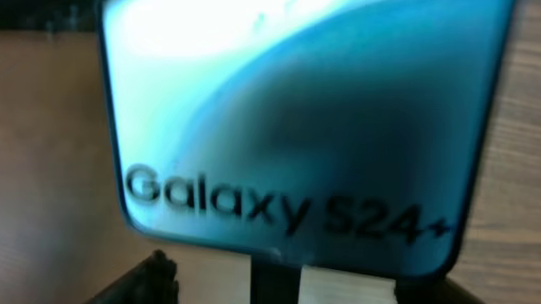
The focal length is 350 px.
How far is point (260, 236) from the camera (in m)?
0.072
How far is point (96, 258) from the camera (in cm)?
32.3
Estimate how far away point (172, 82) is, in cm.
6.4
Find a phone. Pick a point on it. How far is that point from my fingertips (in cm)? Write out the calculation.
Where the fingertips would meet: at (293, 274), depth ~ 9.5 cm
Phone: at (301, 70), depth ~ 6.0 cm
Forward = object depth - fingertip depth = 6.0 - 9.5 = -3.5 cm
Right of the fingertips ~ 0.1 cm
Down from the fingertips ~ -4.8 cm
Total distance = sqrt(forward**2 + right**2 + down**2) = sqrt((-3.5)**2 + 0.1**2 + (-4.8)**2) = 5.9 cm
